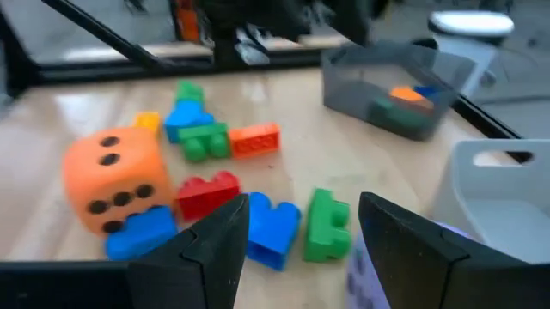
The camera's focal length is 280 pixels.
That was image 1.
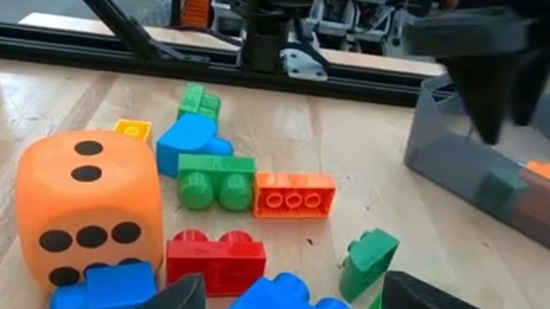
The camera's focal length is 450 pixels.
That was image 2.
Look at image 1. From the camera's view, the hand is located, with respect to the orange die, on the right.
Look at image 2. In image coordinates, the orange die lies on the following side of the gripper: left.
